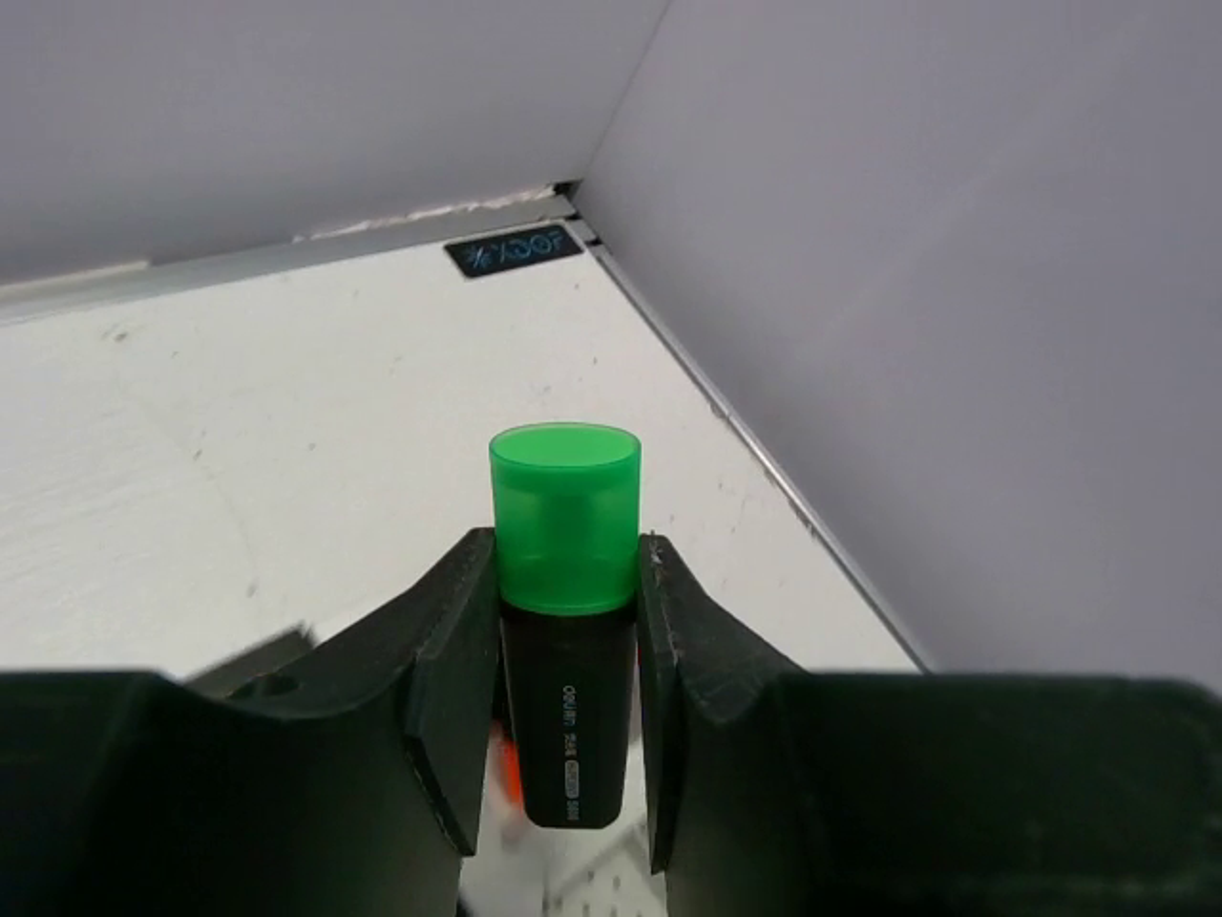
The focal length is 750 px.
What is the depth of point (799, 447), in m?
0.563
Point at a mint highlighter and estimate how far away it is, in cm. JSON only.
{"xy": [566, 478], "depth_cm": 12.0}
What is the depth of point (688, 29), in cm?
51.6
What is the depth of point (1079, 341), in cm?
41.1
